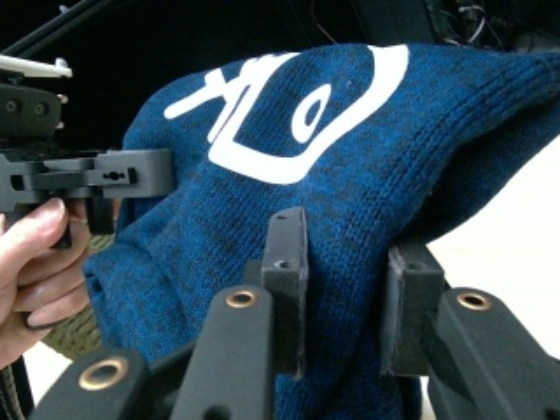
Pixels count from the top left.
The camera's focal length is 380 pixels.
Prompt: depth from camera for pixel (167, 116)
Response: 20.7 cm

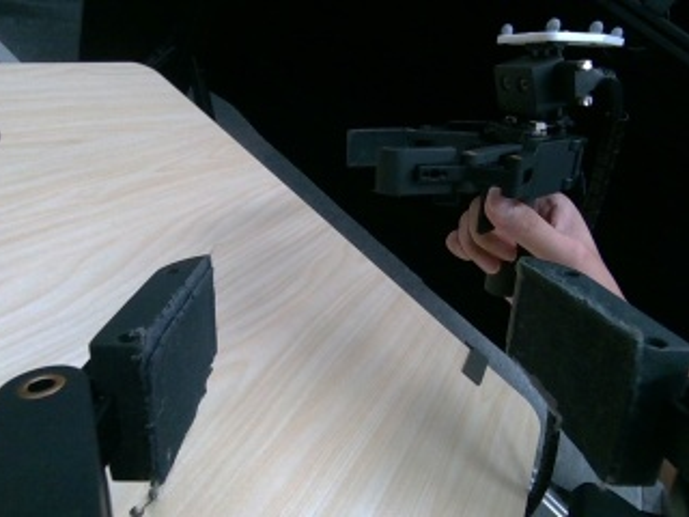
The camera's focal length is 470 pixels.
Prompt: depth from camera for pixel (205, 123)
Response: 52.6 cm

